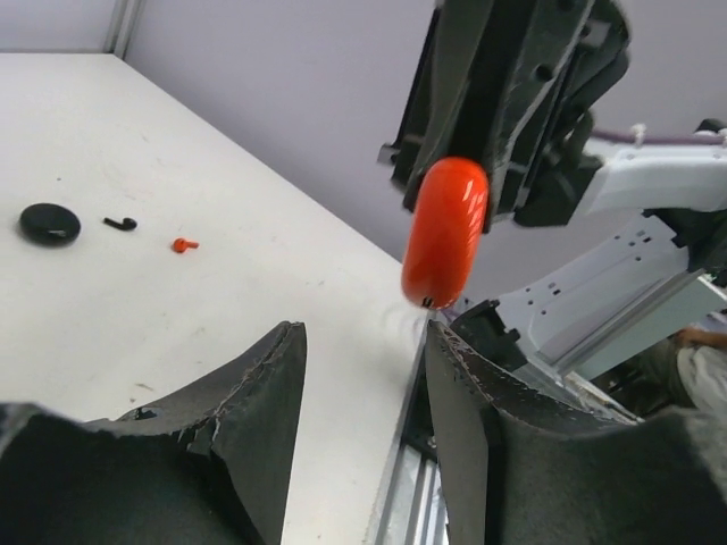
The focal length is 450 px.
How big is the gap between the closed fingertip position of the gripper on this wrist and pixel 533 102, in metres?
0.113

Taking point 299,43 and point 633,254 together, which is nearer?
point 633,254

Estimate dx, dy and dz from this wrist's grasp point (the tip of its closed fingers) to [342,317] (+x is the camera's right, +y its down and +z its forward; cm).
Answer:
(-2.9, 3.6, 44.9)

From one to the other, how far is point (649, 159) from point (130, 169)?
1.887ft

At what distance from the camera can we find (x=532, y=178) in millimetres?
230

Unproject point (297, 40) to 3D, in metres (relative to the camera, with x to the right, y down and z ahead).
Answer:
(-0.110, -0.389, 0.728)

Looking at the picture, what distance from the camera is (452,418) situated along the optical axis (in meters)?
0.100

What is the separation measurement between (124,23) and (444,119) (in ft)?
2.773

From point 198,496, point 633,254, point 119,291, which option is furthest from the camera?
point 633,254

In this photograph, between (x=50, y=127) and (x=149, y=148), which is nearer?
(x=50, y=127)

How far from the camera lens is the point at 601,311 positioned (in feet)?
2.585

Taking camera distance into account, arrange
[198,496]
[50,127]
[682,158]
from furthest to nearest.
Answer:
[50,127] → [682,158] → [198,496]

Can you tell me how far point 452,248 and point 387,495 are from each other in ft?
1.262

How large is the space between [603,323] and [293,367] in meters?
0.811

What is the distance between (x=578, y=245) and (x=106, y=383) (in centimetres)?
72.3

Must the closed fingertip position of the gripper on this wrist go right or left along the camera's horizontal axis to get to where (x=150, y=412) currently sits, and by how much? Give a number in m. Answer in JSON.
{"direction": "left", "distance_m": 0.035}

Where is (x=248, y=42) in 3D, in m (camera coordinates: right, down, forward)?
(-0.196, -0.397, 0.748)

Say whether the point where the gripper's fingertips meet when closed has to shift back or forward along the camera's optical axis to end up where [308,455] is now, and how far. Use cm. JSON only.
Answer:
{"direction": "forward", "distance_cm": 26.8}

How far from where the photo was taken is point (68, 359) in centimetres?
35.7

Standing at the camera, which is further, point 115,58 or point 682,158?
point 115,58

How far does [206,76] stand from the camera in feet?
2.596

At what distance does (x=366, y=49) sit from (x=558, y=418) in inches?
29.38

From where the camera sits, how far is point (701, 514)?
0.102 ft

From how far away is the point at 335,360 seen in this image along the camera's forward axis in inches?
20.91

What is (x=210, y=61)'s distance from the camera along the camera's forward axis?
2.550 ft

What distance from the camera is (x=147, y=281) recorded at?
457mm

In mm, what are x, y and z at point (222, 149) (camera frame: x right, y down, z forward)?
(-237, -213, 742)
